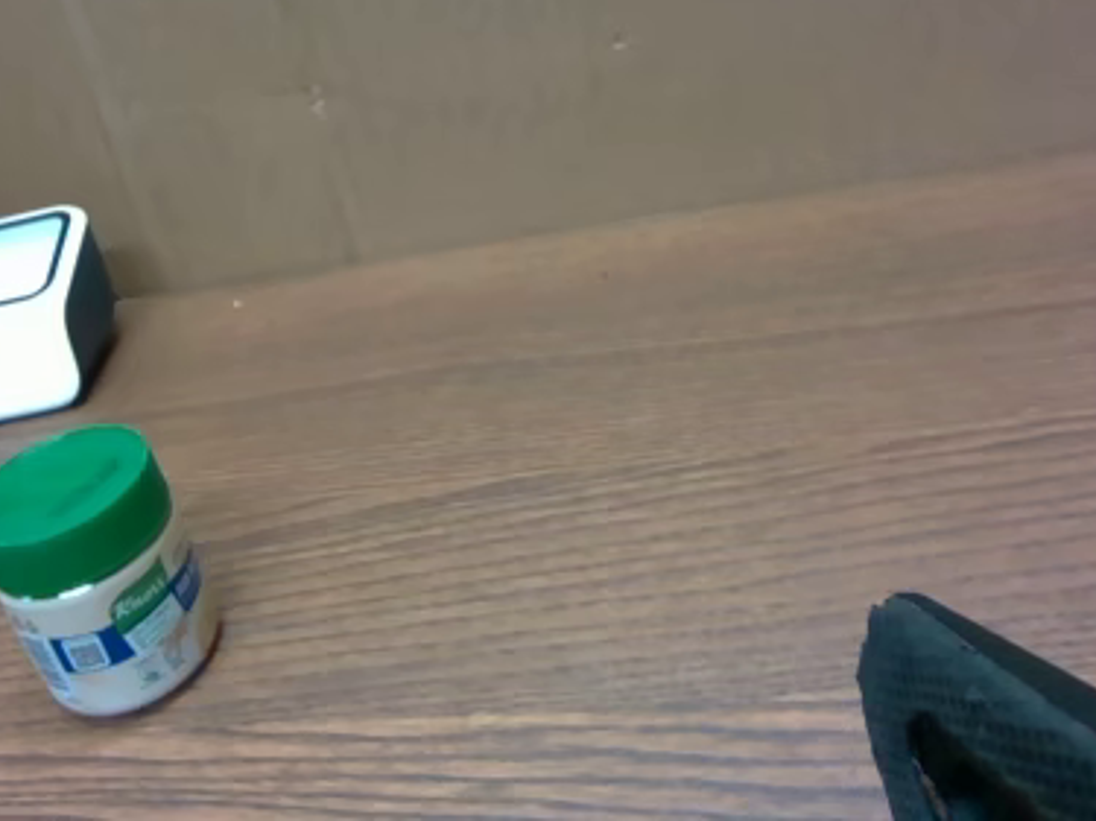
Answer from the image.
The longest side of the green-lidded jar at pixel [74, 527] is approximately 0.10m.
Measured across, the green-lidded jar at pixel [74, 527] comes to 0.06m.
